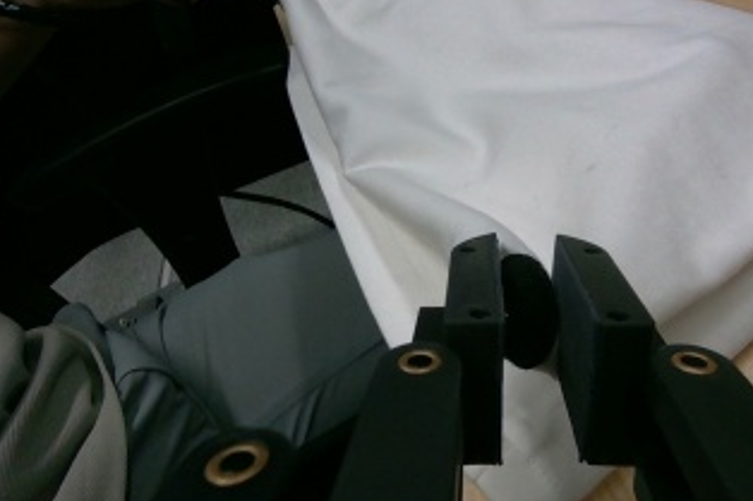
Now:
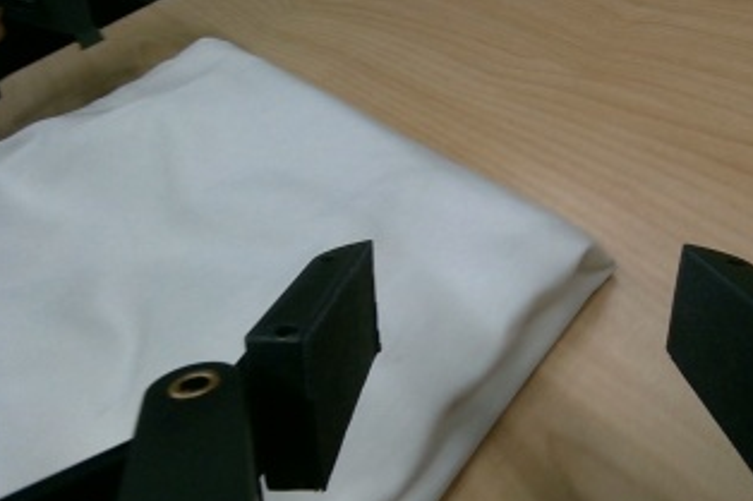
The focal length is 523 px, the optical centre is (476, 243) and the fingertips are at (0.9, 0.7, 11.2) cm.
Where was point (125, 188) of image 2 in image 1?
[443, 32]
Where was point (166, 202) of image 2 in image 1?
[484, 46]
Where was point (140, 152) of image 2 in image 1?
[454, 8]
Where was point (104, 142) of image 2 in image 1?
out of view
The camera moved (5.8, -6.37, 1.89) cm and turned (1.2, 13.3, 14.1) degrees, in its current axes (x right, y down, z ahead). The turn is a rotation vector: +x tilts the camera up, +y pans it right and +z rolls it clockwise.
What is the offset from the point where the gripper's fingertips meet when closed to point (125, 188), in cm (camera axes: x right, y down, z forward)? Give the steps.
Same point in image 1: (443, 32)
Lens distortion: small
Corrected for the turn = (443, 32) rotated by (-1.2, -13.3, -14.1) degrees = (266, 64)
Shift in x = 266 − 125 = 141 px
Pixels from centre = 266 − 476 = -210 px
Depth = (focal length × move right − pixels from centre × move ahead) / shift = (523 × 5.8 − (-210) × 1.89) / 141 = (3033.4 − (-396.9)) / 141 = 3430.3 / 141 = 24.3 cm
Right of the camera ≈ -16.5 cm
Down from the camera ≈ -2.6 cm
Offset = (right, down, depth) − fingertips = (-16.5, -2.6, 24.3) − (0.9, 0.7, 11.2) = (-17.4, -3.3, 13.1) cm
Is that point where the fingertips would close? no
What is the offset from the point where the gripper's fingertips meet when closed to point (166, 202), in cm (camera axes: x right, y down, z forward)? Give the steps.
Same point in image 1: (484, 46)
Lens distortion: small
Corrected for the turn = (484, 46) rotated by (-1.2, -13.3, -14.1) degrees = (313, 71)
Shift in x = 313 − 166 = 147 px
Pixels from centre = 313 − 476 = -163 px
Depth = (focal length × move right − pixels from centre × move ahead) / shift = (523 × 5.8 − (-163) × 1.89) / 147 = (3033.4 − (-308.07)) / 147 = 3341.47 / 147 = 22.7 cm
Right of the camera = (x − centre x) × depth / focal length = (166 − 476) × 22.7 / 523 = -13.5 cm
Down from the camera = (y − centre y) × depth / focal length = (202 − 243) × 22.7 / 523 = -1.8 cm
Offset = (right, down, depth) − fingertips = (-13.5, -1.8, 22.7) − (0.9, 0.7, 11.2) = (-14.4, -2.5, 11.5) cm
Is that point where the fingertips would close? no
